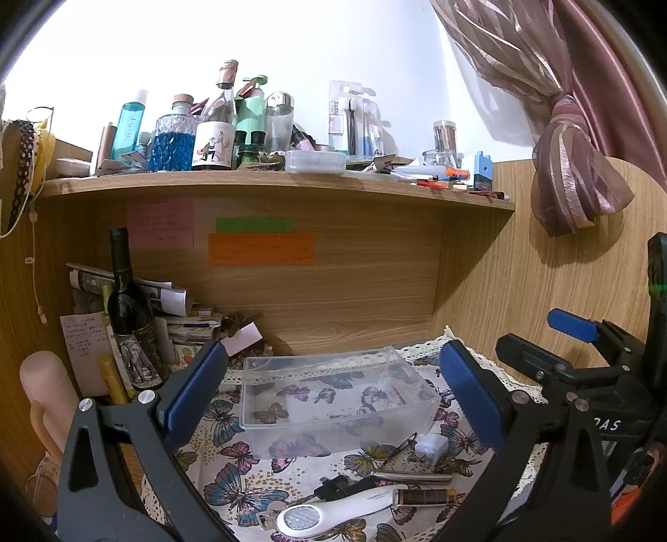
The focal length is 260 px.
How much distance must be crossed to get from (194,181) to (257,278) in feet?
0.918

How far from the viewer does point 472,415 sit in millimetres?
70

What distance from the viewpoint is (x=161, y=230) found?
39.9 cm

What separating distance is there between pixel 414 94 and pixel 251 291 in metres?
0.608

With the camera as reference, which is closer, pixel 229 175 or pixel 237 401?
pixel 229 175

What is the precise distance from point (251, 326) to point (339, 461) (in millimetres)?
267

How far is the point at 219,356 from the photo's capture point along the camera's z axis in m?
0.096

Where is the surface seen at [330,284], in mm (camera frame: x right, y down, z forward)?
(-7, 32, 531)

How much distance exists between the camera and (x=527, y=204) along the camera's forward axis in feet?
1.142

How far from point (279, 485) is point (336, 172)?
365mm

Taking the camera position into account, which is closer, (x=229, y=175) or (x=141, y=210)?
(x=229, y=175)

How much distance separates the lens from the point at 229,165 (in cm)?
26.8

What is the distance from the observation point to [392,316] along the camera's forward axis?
1.957 feet

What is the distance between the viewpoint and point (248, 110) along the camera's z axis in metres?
0.342

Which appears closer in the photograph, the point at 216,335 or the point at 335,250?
the point at 216,335

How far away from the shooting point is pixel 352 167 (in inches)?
11.98

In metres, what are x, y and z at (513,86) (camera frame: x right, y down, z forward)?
(0.322, -0.326, 0.281)

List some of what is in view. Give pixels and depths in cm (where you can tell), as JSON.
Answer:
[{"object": "silver metal rod", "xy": [412, 475], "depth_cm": 22.9}, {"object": "crowded wooden shelf", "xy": [274, 185], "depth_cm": 25.4}, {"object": "white plug adapter", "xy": [432, 446], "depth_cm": 24.8}, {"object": "small black clip", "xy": [333, 485], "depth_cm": 22.1}, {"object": "clear plastic box", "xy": [333, 400]}, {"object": "dark wine bottle", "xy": [129, 316], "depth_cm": 24.9}]
